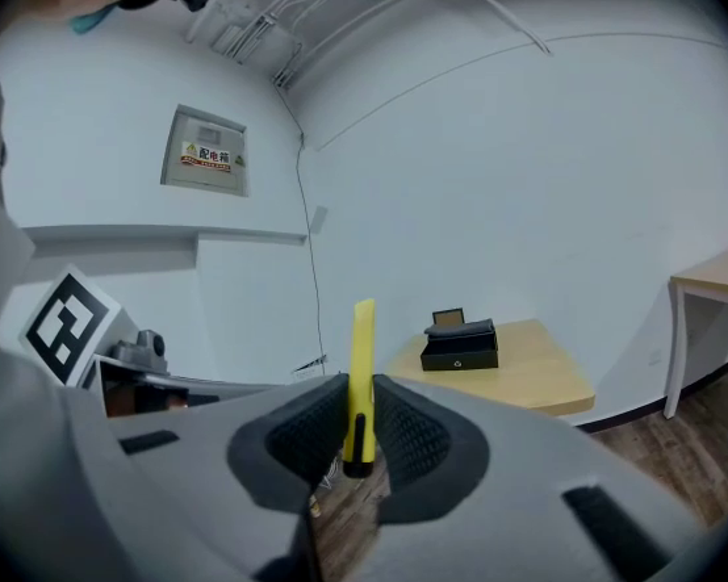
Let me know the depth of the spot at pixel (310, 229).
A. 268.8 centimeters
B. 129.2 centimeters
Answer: B
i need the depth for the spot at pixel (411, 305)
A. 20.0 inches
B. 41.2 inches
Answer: B
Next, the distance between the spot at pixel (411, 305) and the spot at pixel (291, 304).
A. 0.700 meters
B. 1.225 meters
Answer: A
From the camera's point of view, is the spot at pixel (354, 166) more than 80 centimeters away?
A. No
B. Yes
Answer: B
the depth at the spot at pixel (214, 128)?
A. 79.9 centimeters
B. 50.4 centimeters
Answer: A
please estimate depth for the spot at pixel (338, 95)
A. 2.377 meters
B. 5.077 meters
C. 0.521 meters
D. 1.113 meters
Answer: D
